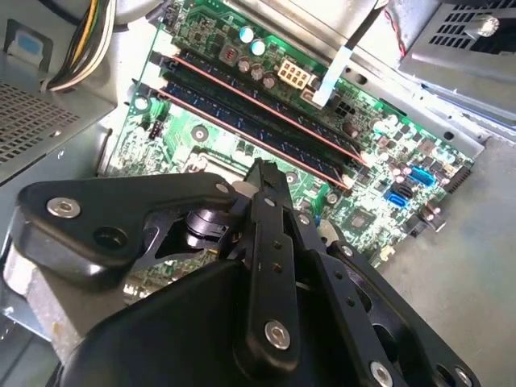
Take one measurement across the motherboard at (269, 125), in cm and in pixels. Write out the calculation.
Physical size ~ 24.3 cm
Opposite edges: (140, 79), (452, 190)
Size in the image = sqrt((452 - 140)**2 + (190 - 79)**2) = 331 px
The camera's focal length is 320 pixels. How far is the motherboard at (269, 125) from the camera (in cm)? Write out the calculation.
Depth = focal length * physical size / size in the image = 320 * 24.3 / 331 = 23.5 cm
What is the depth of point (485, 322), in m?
0.19
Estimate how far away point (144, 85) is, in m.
0.19
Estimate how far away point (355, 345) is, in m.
0.07
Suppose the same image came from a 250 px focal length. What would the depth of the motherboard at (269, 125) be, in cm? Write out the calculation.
Depth = focal length * physical size / size in the image = 250 * 24.3 / 331 = 18.4 cm
